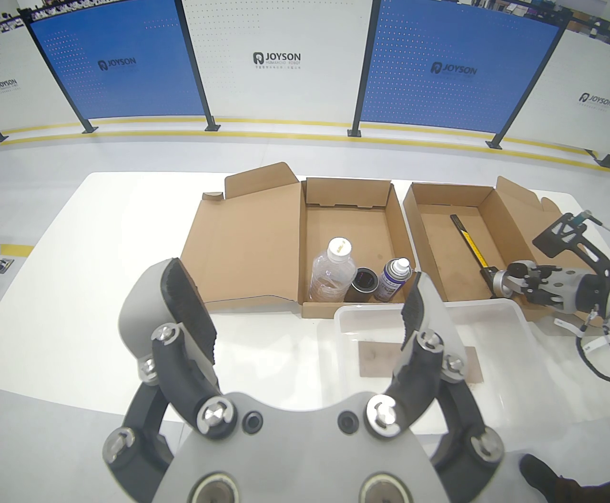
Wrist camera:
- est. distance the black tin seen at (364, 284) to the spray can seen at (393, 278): 2.0 in.
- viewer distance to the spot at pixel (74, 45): 68.5 in.
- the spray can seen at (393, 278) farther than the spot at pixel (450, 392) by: 11.8 in.
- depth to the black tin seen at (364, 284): 16.0 in.
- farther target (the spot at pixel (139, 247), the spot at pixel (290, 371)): The spot at pixel (139, 247).
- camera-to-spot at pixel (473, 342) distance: 16.0 in.
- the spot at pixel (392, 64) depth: 71.1 in.
